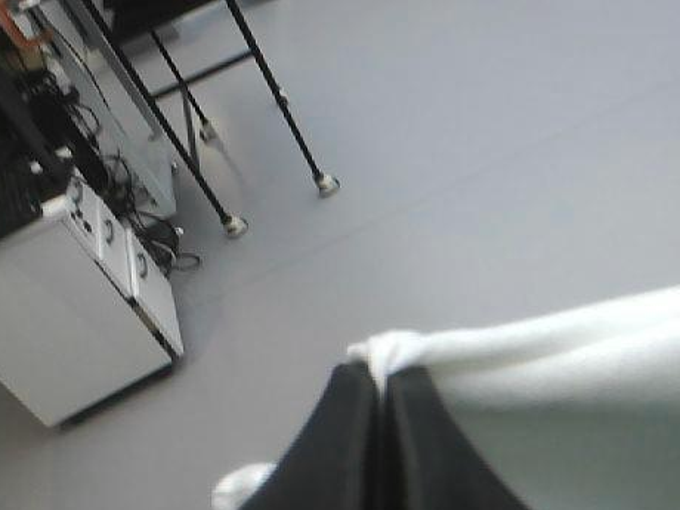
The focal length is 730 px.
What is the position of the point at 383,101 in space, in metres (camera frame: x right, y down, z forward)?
(0.179, -0.635, 2.978)

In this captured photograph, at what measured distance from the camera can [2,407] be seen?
2345 millimetres

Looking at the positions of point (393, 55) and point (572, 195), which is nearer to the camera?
point (572, 195)

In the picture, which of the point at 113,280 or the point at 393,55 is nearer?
the point at 113,280

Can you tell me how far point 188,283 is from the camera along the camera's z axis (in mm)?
2500

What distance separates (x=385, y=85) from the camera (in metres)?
3.093

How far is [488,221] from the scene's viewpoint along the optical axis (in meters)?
2.098

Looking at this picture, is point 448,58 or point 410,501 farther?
point 448,58

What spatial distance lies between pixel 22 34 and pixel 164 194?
0.861m

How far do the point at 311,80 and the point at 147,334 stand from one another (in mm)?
1795

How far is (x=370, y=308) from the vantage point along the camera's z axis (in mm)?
2002

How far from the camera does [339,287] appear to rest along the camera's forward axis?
2142mm

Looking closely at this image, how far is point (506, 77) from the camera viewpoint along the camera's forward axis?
2.729 meters

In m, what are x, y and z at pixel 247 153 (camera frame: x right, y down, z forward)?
(-0.394, -0.438, 3.131)

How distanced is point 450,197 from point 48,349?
1218 millimetres

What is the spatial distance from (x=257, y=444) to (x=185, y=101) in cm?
187.1

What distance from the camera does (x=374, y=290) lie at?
2.061 m
